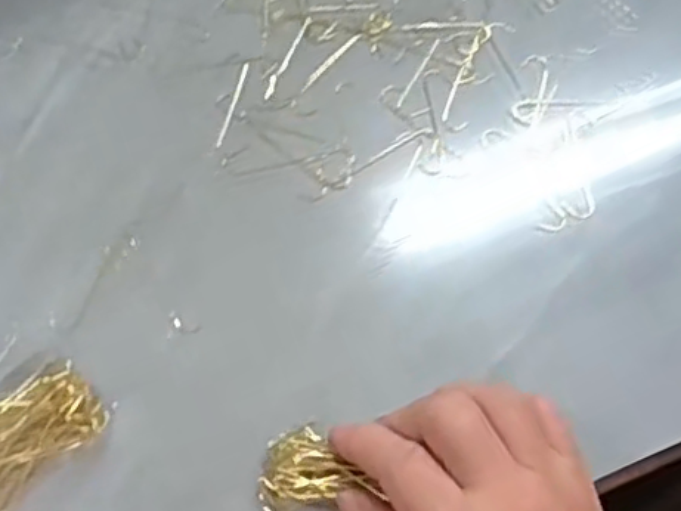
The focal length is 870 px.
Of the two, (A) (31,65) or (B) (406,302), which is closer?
(B) (406,302)

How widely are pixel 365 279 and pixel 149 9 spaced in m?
0.195

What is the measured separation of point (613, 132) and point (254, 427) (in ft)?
0.759

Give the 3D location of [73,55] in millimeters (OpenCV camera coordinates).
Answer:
(-138, -103, 456)

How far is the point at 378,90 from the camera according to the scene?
0.448 meters

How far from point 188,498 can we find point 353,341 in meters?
0.097

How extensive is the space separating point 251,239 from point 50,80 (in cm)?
13.9

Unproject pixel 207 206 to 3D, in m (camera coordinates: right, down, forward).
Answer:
(-0.063, -0.023, 0.415)

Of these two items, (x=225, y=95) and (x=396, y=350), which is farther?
(x=225, y=95)

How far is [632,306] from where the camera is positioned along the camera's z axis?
15.86 inches

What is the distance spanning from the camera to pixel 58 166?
42.3cm

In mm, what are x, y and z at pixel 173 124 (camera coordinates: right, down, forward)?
(-83, -64, 436)

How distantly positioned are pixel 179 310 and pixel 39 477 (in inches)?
3.62

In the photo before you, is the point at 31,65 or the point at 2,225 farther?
the point at 31,65

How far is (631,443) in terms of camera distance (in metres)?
0.376

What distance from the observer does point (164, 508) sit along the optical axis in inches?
13.58

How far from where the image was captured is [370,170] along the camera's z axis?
42.5cm

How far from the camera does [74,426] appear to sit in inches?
13.95

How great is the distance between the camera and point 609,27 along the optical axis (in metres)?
0.478

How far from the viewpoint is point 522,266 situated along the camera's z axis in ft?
1.332

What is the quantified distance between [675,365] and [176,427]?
0.736ft
